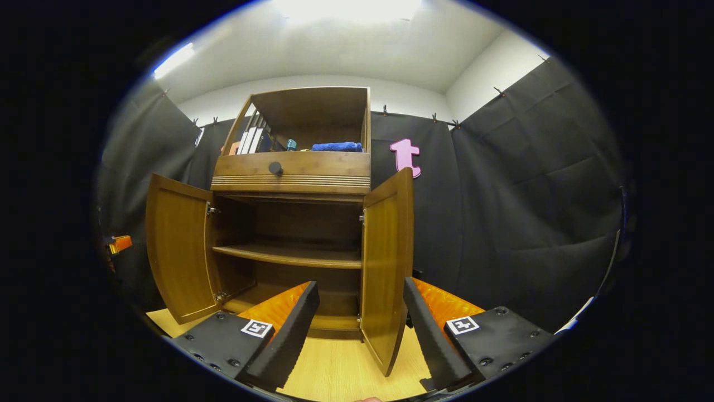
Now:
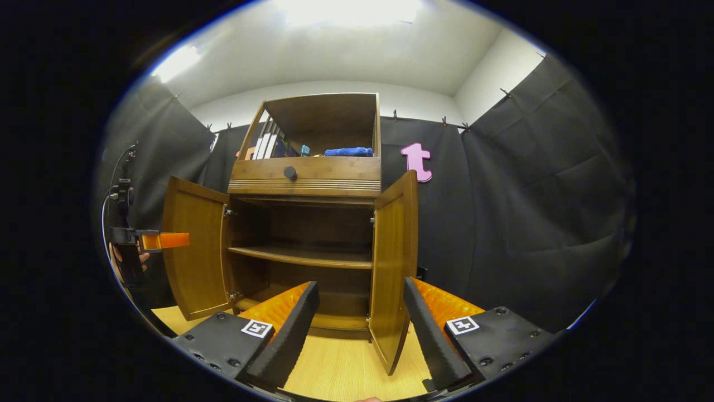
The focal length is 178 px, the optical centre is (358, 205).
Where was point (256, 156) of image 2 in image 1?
[241, 151]
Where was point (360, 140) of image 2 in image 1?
[349, 135]
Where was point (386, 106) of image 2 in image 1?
[377, 101]
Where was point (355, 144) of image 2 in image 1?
[343, 139]
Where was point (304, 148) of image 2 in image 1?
[291, 143]
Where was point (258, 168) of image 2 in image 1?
[242, 163]
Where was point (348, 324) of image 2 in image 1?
[338, 324]
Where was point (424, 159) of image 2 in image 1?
[413, 155]
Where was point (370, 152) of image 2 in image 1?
[359, 147]
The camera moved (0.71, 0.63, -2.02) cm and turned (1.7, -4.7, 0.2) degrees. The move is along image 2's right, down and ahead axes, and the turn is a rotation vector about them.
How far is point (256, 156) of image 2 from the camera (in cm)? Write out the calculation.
Same point in image 1: (241, 151)
Lens distortion: too large to triangulate
Depth ≈ 59.1 cm
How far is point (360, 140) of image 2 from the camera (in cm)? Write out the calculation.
Same point in image 1: (349, 135)
Lens distortion: too large to triangulate
Depth ≈ 81.4 cm
